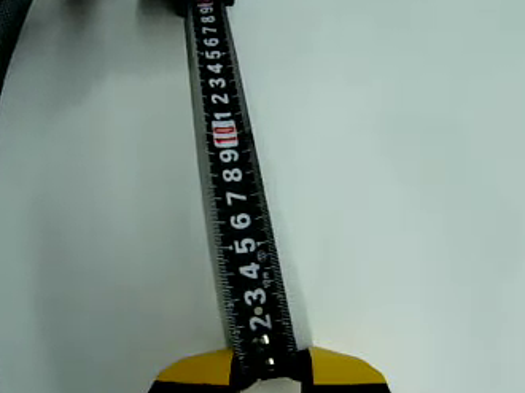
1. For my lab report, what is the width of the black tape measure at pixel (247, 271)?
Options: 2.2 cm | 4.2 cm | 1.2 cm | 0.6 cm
2.2 cm
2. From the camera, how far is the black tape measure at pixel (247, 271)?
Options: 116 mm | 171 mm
116 mm
